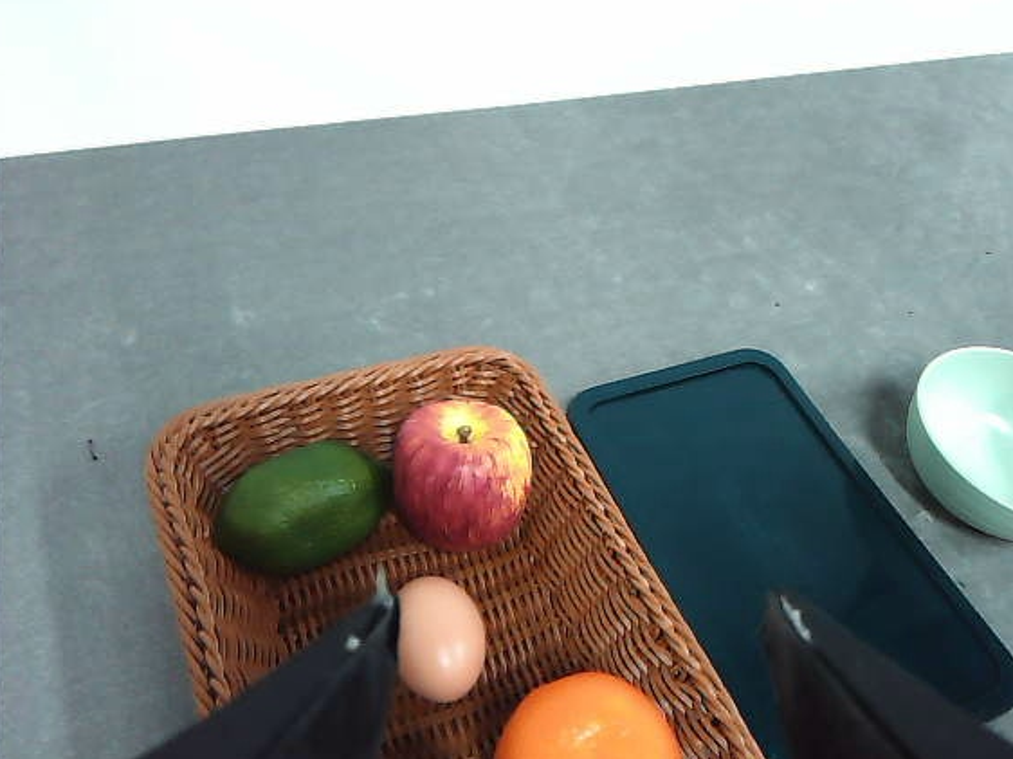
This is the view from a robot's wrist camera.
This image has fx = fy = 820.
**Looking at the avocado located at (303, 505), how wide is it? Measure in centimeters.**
Somewhere near 5.4 cm.

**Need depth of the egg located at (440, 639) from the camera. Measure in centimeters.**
It's roughly 36.5 cm from the lens.

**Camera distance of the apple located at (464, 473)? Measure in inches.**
The apple located at (464, 473) sits about 15.3 in away.

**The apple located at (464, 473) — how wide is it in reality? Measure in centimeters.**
Around 6.8 cm, I'd say.

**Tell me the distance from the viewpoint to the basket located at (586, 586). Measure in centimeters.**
Estimated at 41.0 cm.

